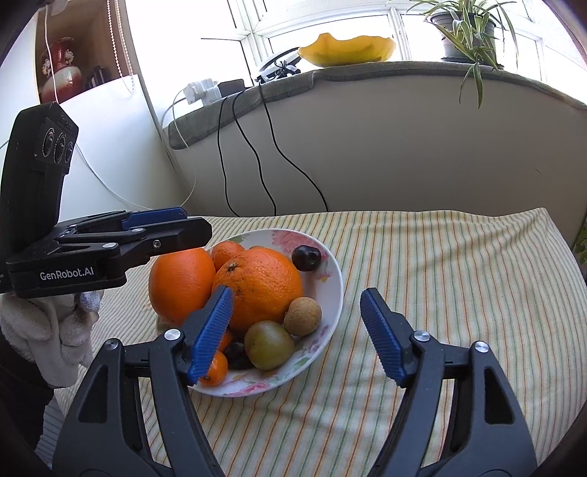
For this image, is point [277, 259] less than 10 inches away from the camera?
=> Yes
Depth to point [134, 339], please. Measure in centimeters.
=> Approximately 19.6 centimeters
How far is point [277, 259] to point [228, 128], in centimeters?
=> Approximately 37.7 centimeters
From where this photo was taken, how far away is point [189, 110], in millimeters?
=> Approximately 520 millimeters
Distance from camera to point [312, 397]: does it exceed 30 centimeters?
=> No
